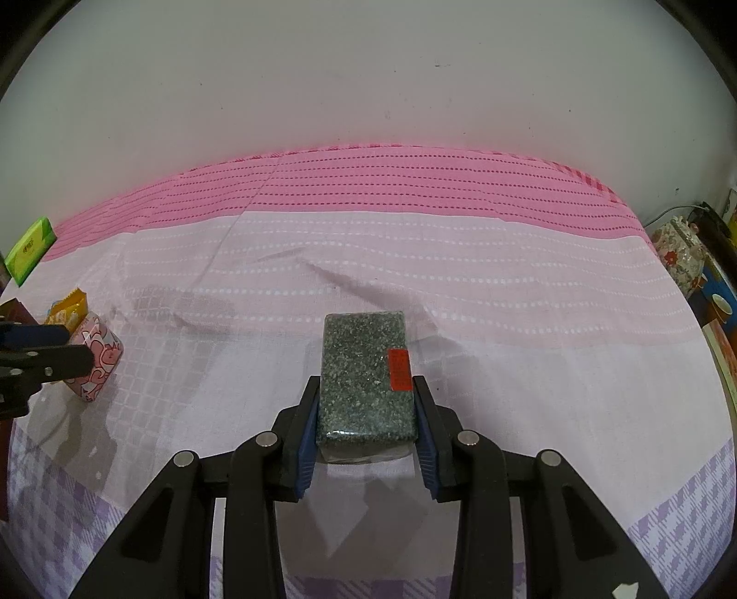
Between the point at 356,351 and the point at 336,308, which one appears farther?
the point at 336,308

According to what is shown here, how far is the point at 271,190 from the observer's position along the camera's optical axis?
26.4 centimetres

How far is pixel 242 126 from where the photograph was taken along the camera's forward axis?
0.28 m

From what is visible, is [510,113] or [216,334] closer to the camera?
[216,334]

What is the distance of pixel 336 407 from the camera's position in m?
0.10

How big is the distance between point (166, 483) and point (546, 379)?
0.562ft

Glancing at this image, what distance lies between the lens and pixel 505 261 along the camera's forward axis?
186mm

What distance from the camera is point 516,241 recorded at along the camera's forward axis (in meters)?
0.20

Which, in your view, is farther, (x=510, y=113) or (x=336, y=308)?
(x=510, y=113)

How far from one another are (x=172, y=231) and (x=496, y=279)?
1.036 ft

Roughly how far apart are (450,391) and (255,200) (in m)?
0.25

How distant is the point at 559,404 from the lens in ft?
0.39

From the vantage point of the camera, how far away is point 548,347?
0.467ft

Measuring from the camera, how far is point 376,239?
0.684 feet

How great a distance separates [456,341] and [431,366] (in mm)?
21

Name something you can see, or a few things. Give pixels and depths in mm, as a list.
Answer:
- grey speckled block (364, 378): 106 mm

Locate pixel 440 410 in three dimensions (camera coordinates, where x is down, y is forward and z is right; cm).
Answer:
(3.6, 9.5, 2.5)

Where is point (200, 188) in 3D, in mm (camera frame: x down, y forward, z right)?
(-159, 292, -223)
